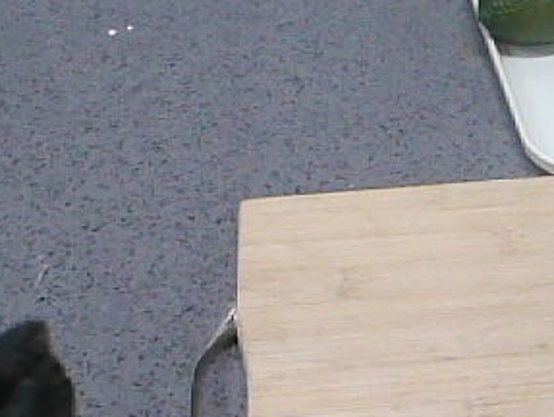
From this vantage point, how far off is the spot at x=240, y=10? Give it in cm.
Estimated at 62.1cm.
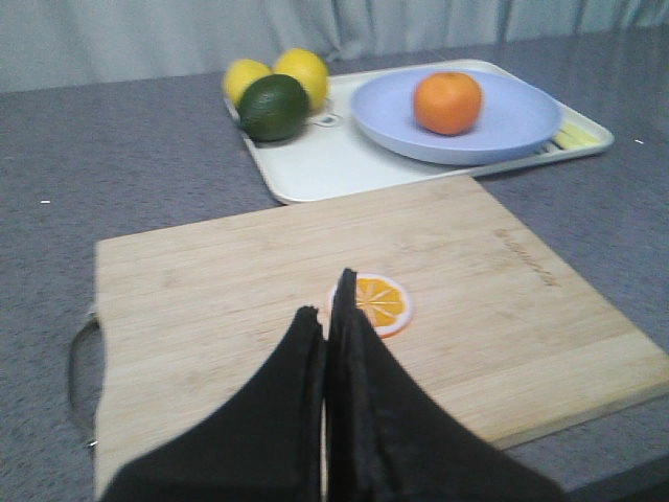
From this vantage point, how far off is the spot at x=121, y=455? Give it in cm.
Estimated at 25.6cm.
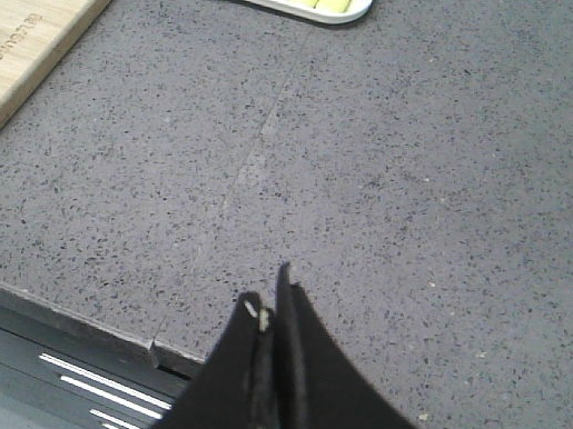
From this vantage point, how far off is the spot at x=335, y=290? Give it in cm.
Estimated at 31.4cm.
